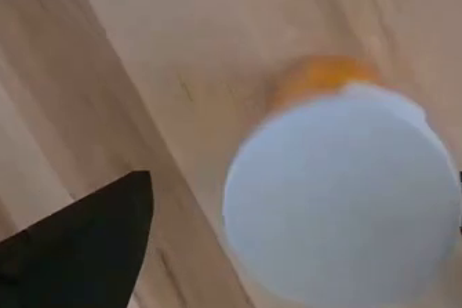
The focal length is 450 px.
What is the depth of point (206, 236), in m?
0.163
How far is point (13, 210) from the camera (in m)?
0.169
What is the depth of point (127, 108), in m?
0.153
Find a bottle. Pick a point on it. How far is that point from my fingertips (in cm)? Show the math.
Where the fingertips would meet: pixel (309, 188), depth ≈ 10.9 cm
Bottle: pixel (344, 194), depth ≈ 8.1 cm
Ahead = object depth − fingertip depth = 8.1 − 10.9 = -2.8 cm
Right of the fingertips ≈ 0.4 cm
Down from the fingertips ≈ -0.4 cm
Total distance = √(ahead² + right² + down²) = √((-2.8)² + 0.4² + (-0.4)²) = 2.9 cm
